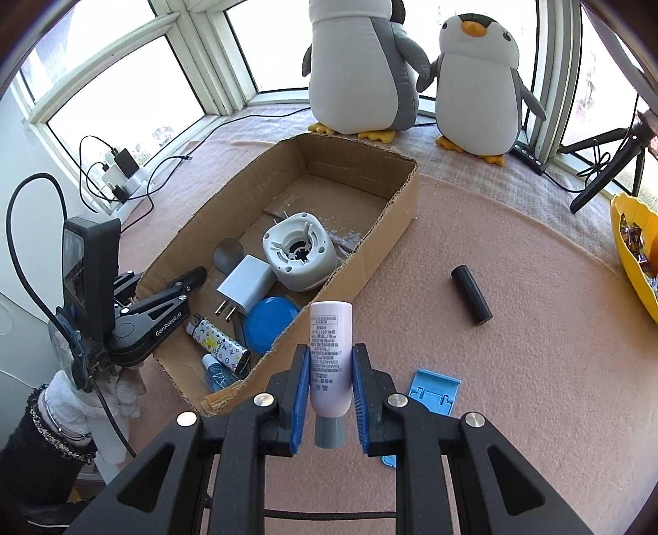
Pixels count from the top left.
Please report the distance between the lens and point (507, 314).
18.1 centimeters.
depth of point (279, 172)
28.1 centimeters.
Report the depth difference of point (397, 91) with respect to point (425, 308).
6.3 centimeters.
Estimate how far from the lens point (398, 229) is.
21.5 centimeters.
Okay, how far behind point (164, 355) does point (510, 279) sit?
2.8 centimeters.
